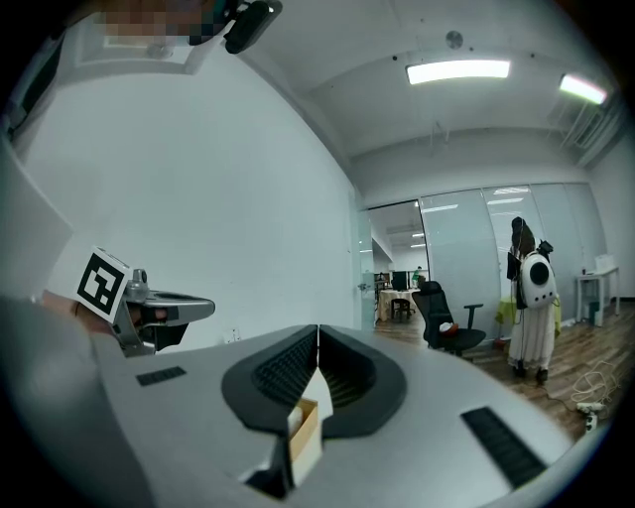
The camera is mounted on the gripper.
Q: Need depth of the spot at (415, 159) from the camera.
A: Roughly 209.4 centimeters.
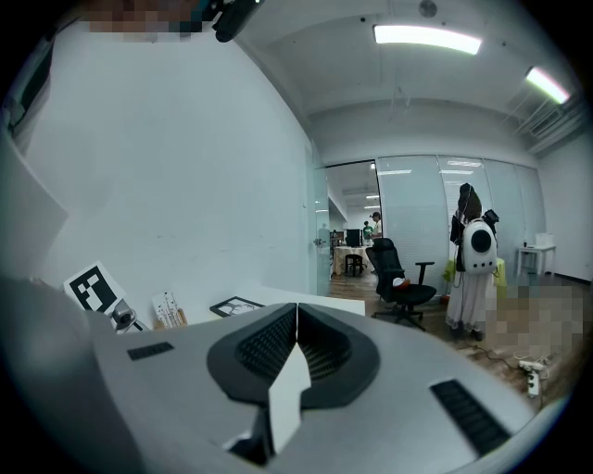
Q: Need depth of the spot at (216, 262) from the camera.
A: Roughly 55.5 centimeters.
